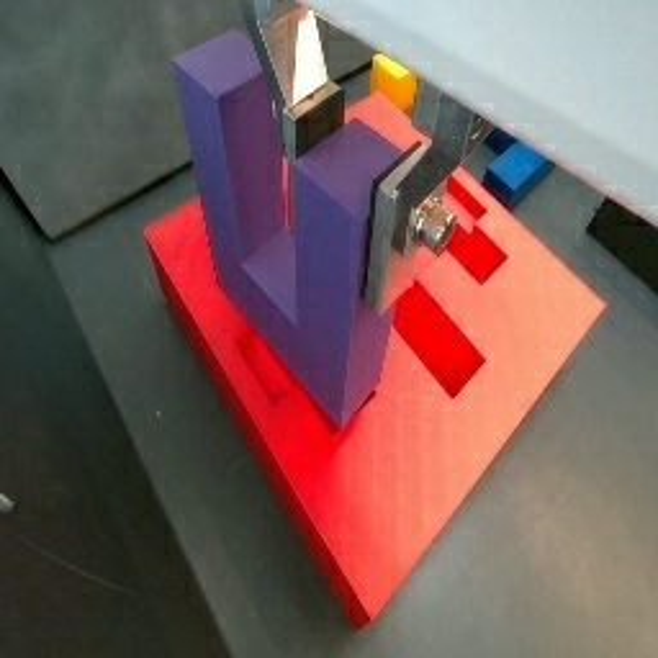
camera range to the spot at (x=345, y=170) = 0.130 m.
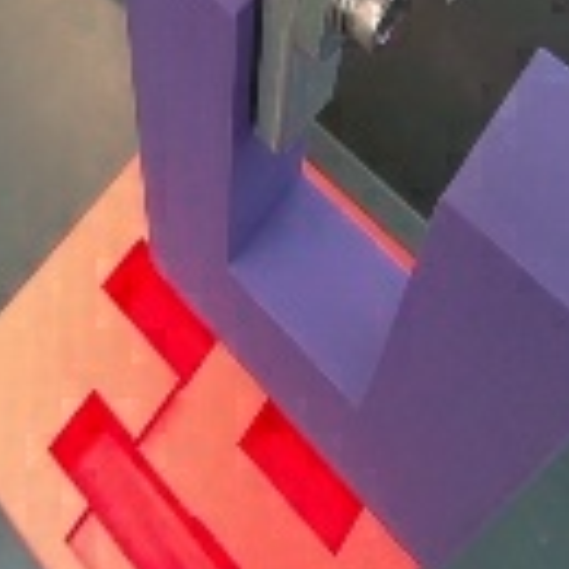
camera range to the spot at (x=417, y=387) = 0.140 m.
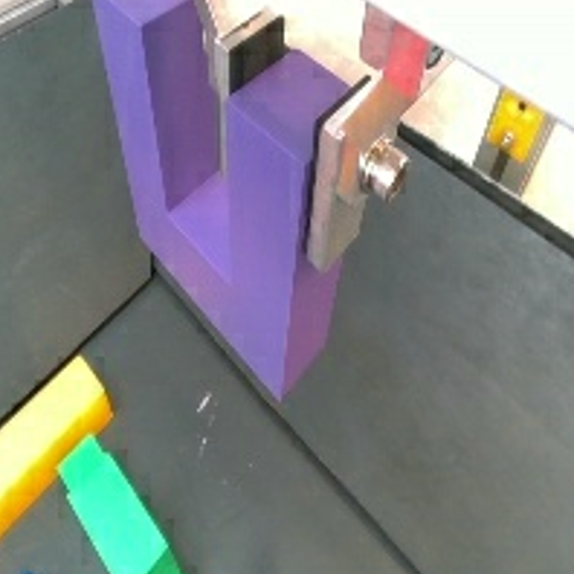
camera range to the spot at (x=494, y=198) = 0.340 m.
